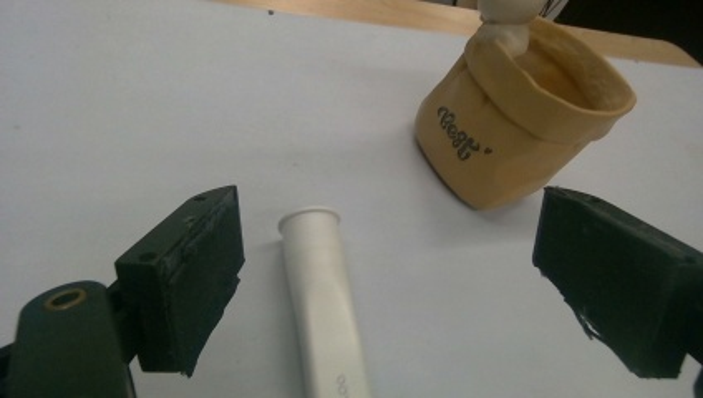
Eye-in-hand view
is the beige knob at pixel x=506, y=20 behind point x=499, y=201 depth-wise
No.
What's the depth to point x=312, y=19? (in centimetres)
28.3
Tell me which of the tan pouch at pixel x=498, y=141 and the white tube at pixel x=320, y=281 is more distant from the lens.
tan pouch
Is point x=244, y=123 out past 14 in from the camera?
No.
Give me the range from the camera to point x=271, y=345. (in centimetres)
13.7
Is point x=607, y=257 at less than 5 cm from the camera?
No.
